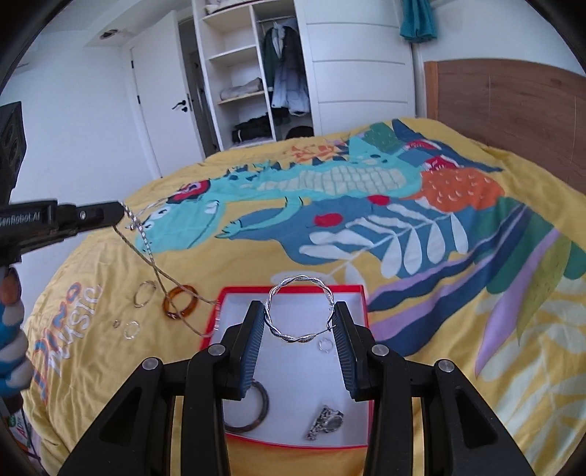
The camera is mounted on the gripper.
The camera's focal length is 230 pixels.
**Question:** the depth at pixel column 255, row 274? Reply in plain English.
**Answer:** 388 mm, roughly.

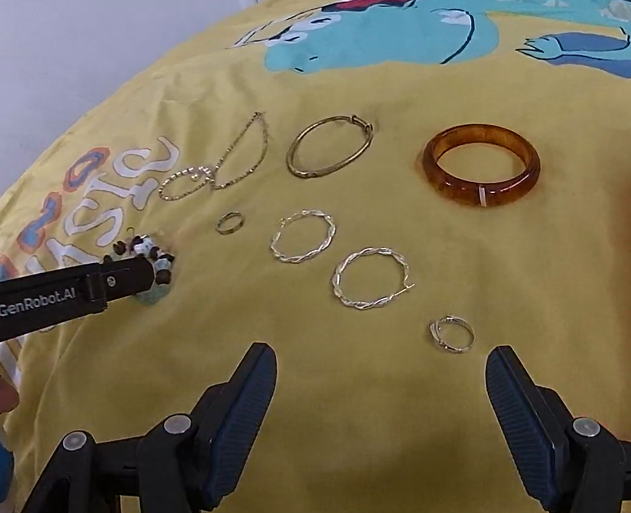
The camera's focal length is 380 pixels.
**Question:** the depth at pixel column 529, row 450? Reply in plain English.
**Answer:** 70 mm, roughly.

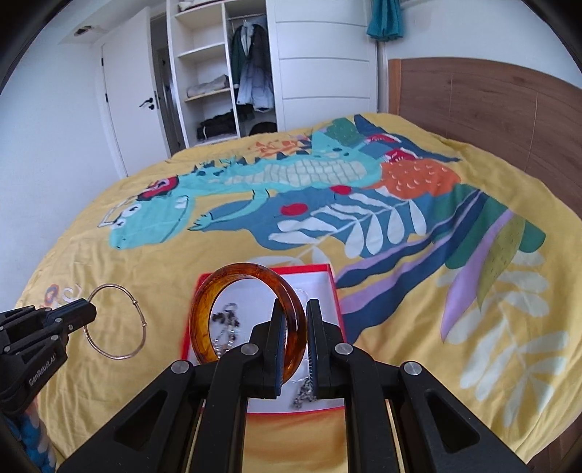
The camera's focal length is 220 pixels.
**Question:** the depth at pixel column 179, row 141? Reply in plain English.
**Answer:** 1685 mm, roughly.

